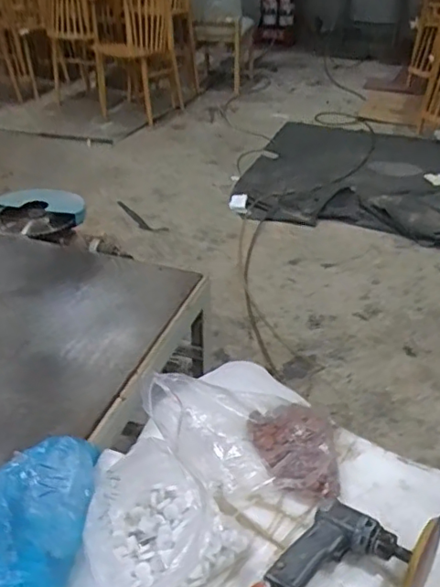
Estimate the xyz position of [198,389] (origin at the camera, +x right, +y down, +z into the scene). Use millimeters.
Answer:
(-34, 149, 863)

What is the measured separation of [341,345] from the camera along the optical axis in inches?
83.31

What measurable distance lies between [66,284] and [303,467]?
0.644 meters

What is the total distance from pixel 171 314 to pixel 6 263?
39.3 cm

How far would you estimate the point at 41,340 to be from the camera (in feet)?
3.430

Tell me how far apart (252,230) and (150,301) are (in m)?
1.790

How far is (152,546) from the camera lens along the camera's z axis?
0.682 metres

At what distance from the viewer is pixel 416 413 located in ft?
6.060

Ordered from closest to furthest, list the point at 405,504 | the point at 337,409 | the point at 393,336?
the point at 405,504 < the point at 337,409 < the point at 393,336

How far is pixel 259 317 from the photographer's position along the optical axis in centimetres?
227.0

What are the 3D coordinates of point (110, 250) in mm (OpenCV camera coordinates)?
(-258, -99, 1343)

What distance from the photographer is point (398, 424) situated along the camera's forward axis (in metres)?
1.812

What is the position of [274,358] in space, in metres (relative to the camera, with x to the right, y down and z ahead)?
(0.208, 0.248, 2.125)

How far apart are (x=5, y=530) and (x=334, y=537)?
39.1cm

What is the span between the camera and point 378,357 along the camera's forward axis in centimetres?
204.0

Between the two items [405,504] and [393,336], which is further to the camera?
[393,336]

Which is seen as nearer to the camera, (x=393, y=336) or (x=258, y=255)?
(x=393, y=336)

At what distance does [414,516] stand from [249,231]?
7.273 feet

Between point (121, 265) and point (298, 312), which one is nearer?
point (121, 265)

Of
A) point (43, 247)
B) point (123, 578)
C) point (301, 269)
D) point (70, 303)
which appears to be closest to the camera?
point (123, 578)

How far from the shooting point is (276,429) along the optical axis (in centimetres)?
83.3

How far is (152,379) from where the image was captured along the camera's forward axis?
0.850 meters

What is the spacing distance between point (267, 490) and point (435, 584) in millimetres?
244
